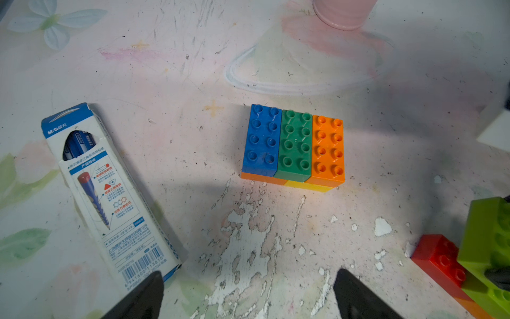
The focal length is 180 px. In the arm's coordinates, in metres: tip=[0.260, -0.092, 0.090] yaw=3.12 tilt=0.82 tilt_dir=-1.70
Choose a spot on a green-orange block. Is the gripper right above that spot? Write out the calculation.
Green-orange block: at (294, 153)
Going straight down, the gripper lands at: (239, 256)
Gap right in the image ≈ 0.048 m
Gap up in the image ≈ 0.087 m
Image right, in the arm's axes = (cos(yaw), sin(yaw)) = (cos(3.12), sin(3.12)) = (-1.000, 0.022)
Image up, in the arm's axes = (-sin(yaw), cos(yaw)) = (-0.022, -1.000)
Move = gap right * image right + gap up * image up = 0.048 * (-1.000, 0.022) + 0.087 * (-0.022, -1.000) = (-0.050, -0.086) m
Goal = tip + move = (0.260, -0.092) + (-0.050, -0.086) = (0.210, -0.178) m
Distance to move = sqrt((-0.050)^2 + (-0.086)^2) = 0.099 m
Lined up (within 0.02 m)? 0.099 >= 0.02, so no
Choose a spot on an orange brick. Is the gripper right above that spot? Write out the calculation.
Orange brick: at (328, 174)
Going straight down, the gripper lands at: (239, 256)
Gap right in the image ≈ 0.079 m
Gap up in the image ≈ 0.068 m
Image right, in the arm's axes = (cos(yaw), sin(yaw)) = (cos(3.12), sin(3.12)) = (-1.000, 0.022)
Image up, in the arm's axes = (-sin(yaw), cos(yaw)) = (-0.022, -1.000)
Move = gap right * image right + gap up * image up = 0.079 * (-1.000, 0.022) + 0.068 * (-0.022, -1.000) = (-0.080, -0.066) m
Goal = tip + move = (0.260, -0.092) + (-0.080, -0.066) = (0.180, -0.158) m
Distance to move = sqrt((-0.080)^2 + (-0.066)^2) = 0.104 m
Lined up (within 0.02 m)? 0.104 >= 0.02, so no
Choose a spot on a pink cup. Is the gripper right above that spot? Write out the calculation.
Pink cup: at (342, 13)
Going straight down, the gripper lands at: (239, 256)
Gap right in the image ≈ 0.146 m
Gap up in the image ≈ 0.308 m
Image right, in the arm's axes = (cos(yaw), sin(yaw)) = (cos(3.12), sin(3.12)) = (-1.000, 0.022)
Image up, in the arm's axes = (-sin(yaw), cos(yaw)) = (-0.022, -1.000)
Move = gap right * image right + gap up * image up = 0.146 * (-1.000, 0.022) + 0.308 * (-0.022, -1.000) = (-0.153, -0.305) m
Goal = tip + move = (0.260, -0.092) + (-0.153, -0.305) = (0.107, -0.397) m
Distance to move = sqrt((-0.153)^2 + (-0.305)^2) = 0.341 m
Lined up (within 0.02 m)? 0.341 >= 0.02, so no
